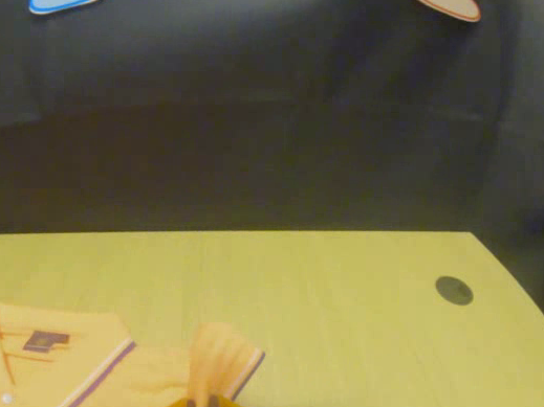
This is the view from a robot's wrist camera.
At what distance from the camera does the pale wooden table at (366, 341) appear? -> I'd estimate 27.1 cm.
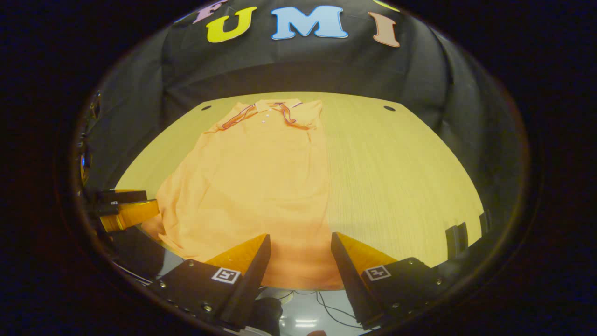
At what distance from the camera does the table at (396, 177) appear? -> I'd estimate 23.7 cm.
